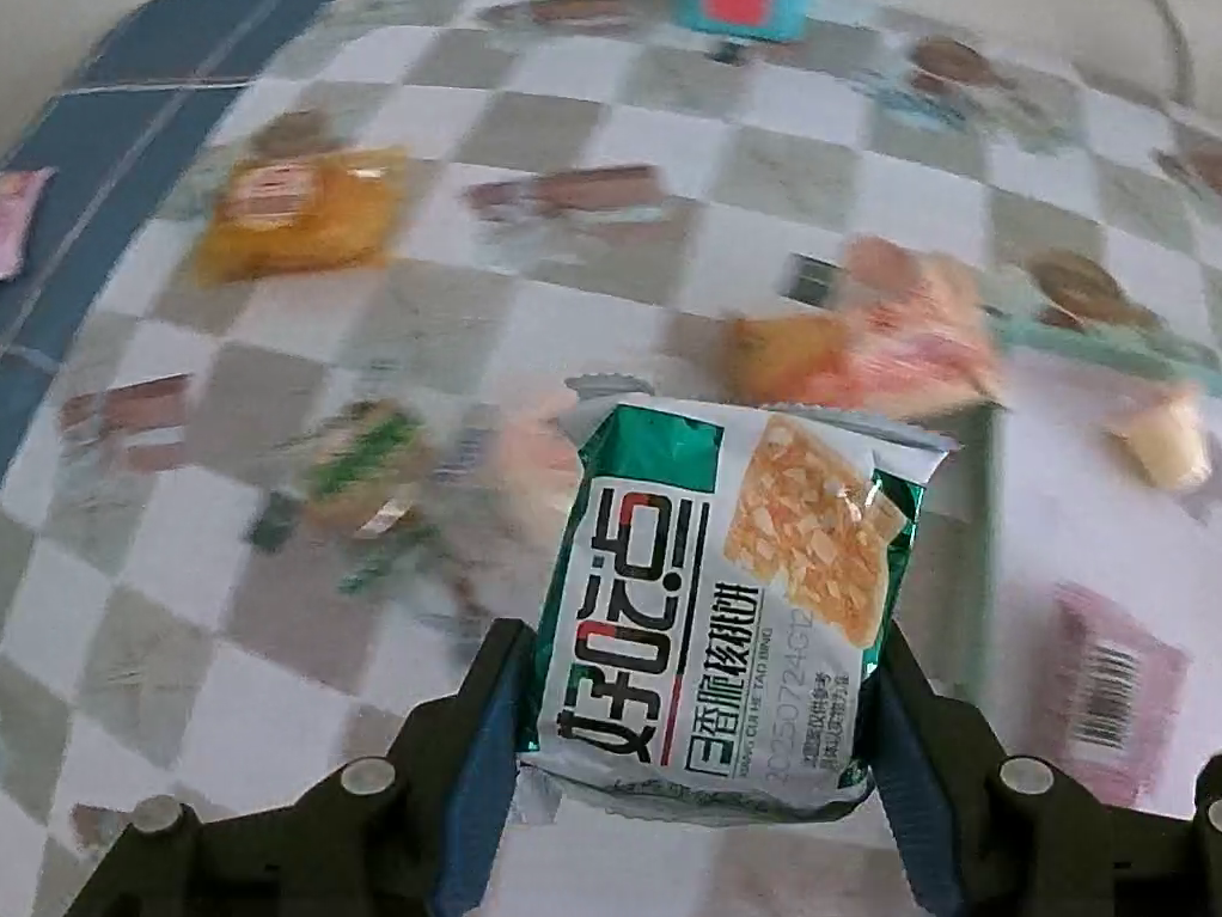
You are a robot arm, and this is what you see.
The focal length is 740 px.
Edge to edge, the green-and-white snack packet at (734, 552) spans 4.9 cm.
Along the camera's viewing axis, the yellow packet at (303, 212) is 27.5 cm out.
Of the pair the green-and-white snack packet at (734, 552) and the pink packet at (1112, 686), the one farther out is the pink packet.
